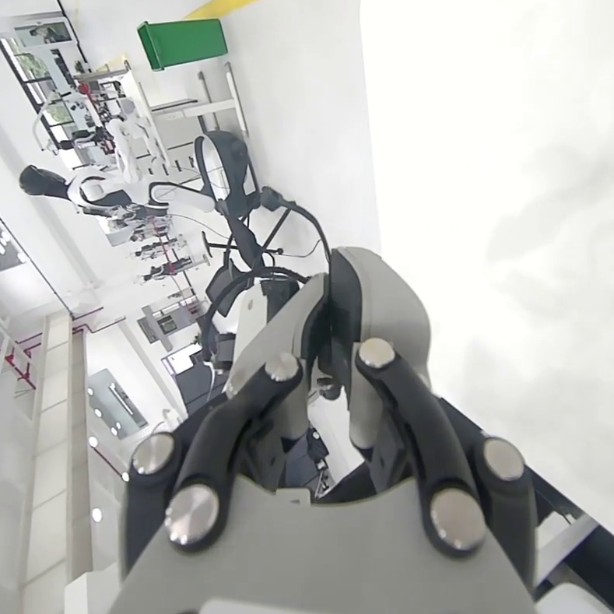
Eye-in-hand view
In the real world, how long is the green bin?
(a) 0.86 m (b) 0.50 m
b
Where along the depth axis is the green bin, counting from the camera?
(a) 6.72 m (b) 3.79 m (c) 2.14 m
c
